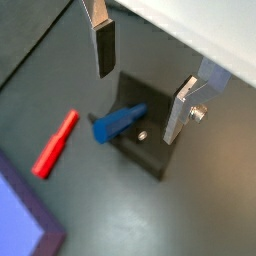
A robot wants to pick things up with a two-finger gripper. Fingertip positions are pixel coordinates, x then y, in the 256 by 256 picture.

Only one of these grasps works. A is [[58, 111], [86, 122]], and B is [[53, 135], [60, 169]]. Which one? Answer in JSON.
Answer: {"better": "B", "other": "off_balance"}

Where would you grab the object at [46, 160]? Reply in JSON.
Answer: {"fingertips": [[46, 138], [74, 151]]}

